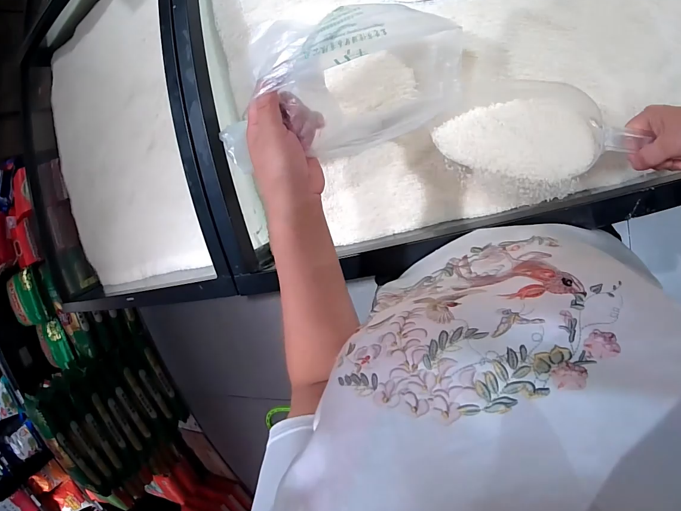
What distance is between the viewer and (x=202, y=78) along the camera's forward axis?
0.45 meters

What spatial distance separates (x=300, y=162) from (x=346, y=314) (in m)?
0.16

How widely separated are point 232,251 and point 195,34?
0.31 meters

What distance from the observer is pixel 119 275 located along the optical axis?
882mm

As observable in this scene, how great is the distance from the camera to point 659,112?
9.03 inches

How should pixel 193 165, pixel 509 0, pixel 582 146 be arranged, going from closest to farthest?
pixel 582 146
pixel 509 0
pixel 193 165

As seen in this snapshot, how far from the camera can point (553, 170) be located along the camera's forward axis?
1.013 feet

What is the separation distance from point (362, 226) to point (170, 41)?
396 millimetres

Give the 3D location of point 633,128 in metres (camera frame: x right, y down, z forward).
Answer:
(0.281, -0.119, 0.259)

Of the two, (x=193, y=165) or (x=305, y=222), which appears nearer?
(x=305, y=222)

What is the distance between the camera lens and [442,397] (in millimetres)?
187

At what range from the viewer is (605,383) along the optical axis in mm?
144

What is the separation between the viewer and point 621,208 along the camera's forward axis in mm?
297

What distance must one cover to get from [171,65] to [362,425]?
50.8cm

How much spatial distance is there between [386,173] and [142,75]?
2.037ft

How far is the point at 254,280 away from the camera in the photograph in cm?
50.4

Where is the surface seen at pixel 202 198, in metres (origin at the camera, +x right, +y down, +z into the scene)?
(-0.195, -0.073, 0.485)

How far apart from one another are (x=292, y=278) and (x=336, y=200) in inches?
8.16

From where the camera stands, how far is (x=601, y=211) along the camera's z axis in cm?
30.6

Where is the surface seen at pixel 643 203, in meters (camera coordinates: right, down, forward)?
(0.311, -0.047, 0.284)

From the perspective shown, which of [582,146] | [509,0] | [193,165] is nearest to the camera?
[582,146]

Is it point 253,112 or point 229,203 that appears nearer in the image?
point 253,112
